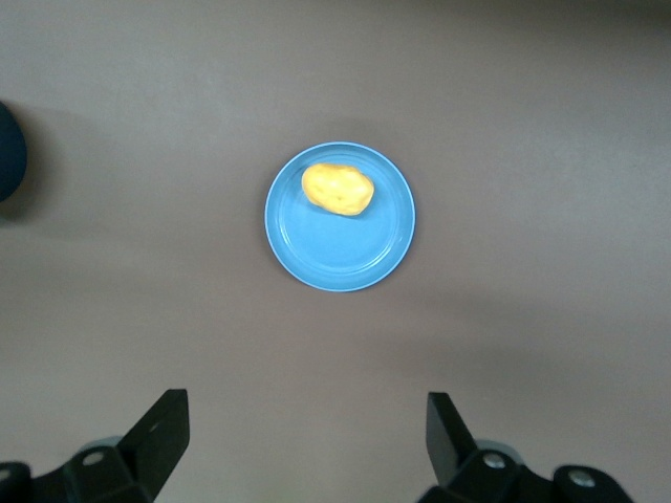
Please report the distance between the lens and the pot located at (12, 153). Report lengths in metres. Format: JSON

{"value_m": 0.530}

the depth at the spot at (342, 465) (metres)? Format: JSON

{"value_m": 0.621}

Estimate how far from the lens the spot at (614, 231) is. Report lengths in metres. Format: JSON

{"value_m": 0.552}

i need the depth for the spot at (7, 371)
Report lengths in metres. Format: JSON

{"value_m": 0.610}

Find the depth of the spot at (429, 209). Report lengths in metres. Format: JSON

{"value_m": 0.553}

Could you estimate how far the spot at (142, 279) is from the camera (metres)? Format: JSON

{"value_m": 0.581}

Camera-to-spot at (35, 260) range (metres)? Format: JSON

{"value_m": 0.581}

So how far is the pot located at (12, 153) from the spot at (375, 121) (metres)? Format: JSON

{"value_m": 0.482}

